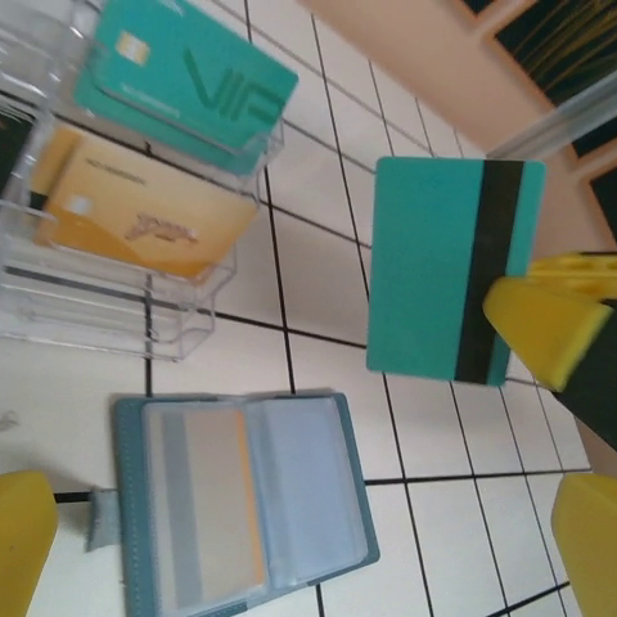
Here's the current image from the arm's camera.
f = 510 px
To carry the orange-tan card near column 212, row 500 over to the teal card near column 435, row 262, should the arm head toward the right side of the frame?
Yes
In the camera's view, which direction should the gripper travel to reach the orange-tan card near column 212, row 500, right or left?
Left
